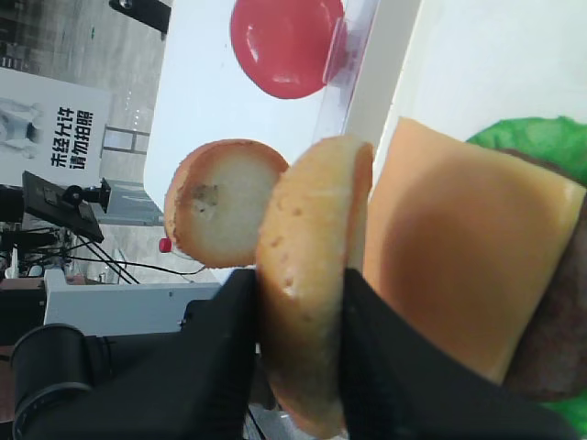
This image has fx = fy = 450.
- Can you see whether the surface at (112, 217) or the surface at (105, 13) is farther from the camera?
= surface at (105, 13)
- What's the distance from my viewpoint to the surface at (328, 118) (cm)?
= 28.0
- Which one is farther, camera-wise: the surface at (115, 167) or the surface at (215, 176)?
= surface at (115, 167)
